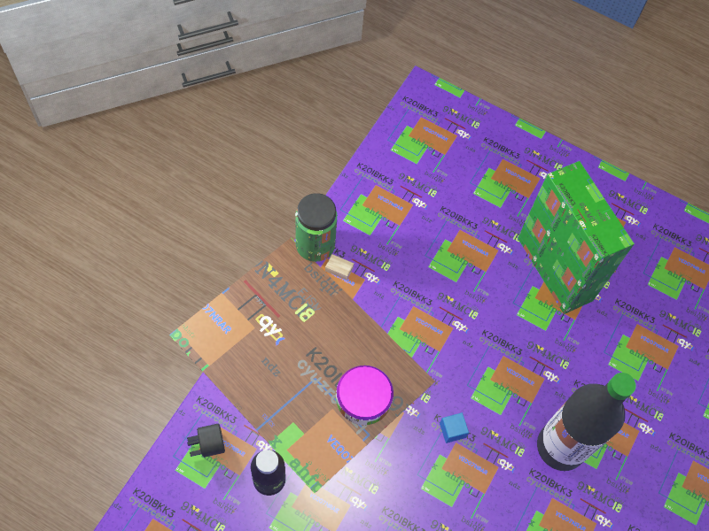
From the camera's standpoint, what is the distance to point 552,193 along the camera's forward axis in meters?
1.404

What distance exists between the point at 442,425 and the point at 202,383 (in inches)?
14.44

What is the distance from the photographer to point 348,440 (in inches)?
56.14

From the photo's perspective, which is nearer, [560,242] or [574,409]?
[574,409]

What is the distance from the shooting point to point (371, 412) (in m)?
1.409

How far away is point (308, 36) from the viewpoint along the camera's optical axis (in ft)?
7.562

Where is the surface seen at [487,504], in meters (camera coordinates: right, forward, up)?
(0.194, 1.399, -0.348)

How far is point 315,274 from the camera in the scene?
60.50 inches

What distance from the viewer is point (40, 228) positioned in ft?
7.502

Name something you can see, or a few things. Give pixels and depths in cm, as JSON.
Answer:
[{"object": "can", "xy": [364, 395], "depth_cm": 142.0}, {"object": "box", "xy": [573, 237], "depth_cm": 139.5}]

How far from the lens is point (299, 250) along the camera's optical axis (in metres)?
1.531

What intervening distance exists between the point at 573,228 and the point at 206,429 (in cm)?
60.4

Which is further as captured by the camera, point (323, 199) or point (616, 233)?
point (323, 199)

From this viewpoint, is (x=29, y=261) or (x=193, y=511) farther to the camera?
(x=29, y=261)

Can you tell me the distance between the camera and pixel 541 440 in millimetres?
1410

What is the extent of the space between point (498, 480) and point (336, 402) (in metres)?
0.266

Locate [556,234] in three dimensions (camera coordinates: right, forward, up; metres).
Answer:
(0.304, 1.446, 0.046)

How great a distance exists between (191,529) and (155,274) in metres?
0.988
